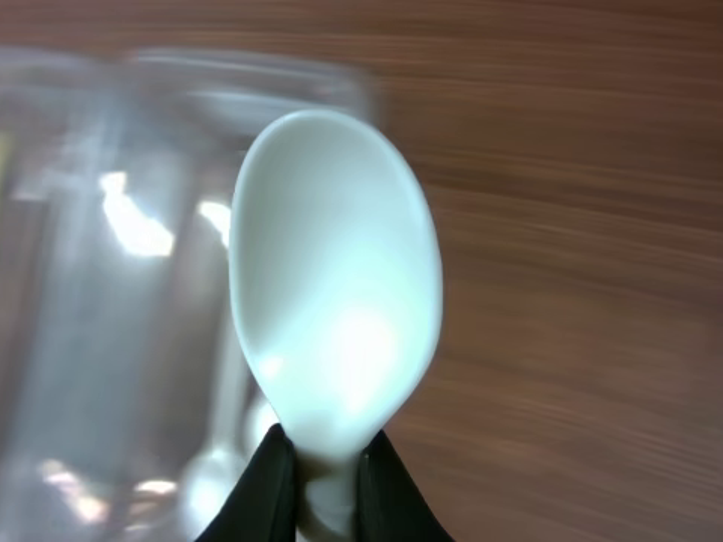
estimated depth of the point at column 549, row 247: 27.1 cm
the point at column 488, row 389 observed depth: 27.2 cm
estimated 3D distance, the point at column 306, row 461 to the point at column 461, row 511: 22.2 cm
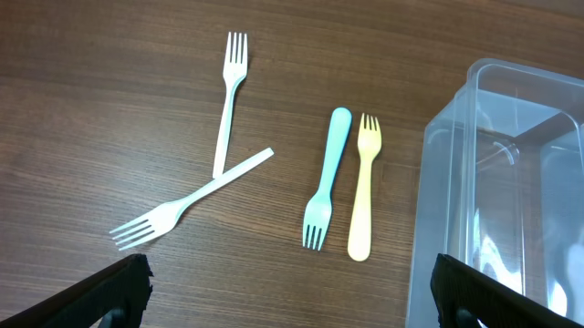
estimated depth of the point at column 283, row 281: 27.4 cm
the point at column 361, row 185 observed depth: 30.8 cm
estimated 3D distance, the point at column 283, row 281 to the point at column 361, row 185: 12.4 cm
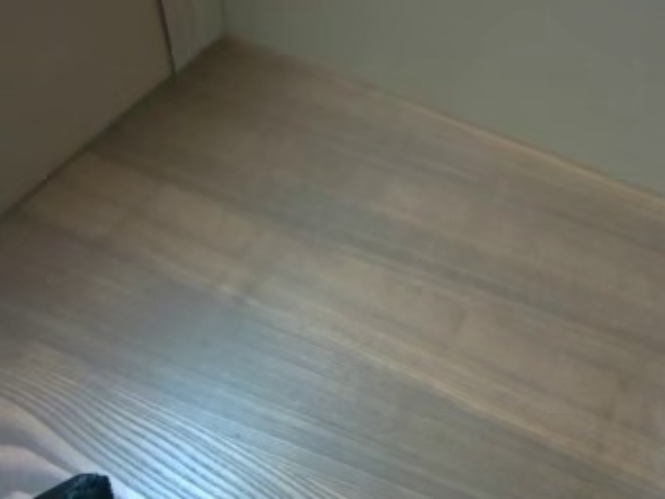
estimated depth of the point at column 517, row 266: 66.2 cm
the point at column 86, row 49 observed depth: 72.1 cm
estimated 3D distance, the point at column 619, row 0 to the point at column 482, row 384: 40.4 cm
